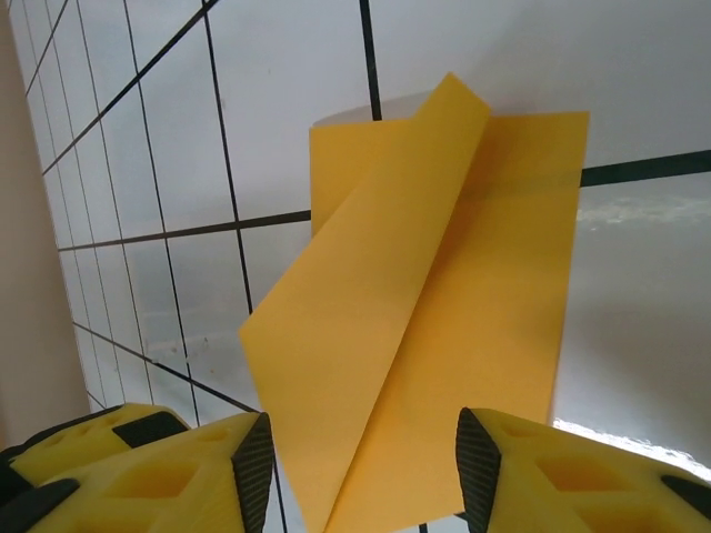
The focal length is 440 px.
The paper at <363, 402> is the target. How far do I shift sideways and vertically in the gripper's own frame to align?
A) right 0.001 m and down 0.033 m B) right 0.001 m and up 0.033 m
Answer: A
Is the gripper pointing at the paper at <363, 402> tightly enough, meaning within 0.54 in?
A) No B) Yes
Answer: A
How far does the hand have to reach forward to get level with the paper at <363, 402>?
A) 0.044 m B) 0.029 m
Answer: A
